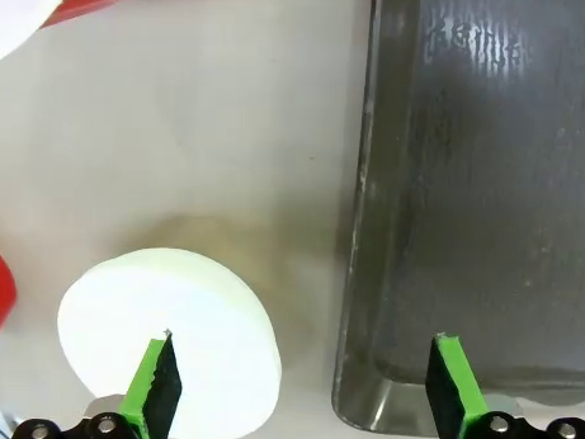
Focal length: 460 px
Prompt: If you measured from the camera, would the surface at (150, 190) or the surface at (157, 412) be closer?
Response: surface at (157, 412)

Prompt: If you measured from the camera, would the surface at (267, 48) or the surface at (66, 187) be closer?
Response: surface at (267, 48)

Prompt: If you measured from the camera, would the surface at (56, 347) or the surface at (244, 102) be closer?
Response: surface at (244, 102)

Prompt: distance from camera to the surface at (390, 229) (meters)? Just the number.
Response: 0.205

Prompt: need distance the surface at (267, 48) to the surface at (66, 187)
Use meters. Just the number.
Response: 0.131

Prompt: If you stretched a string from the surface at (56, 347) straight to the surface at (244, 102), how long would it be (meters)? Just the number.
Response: 0.225

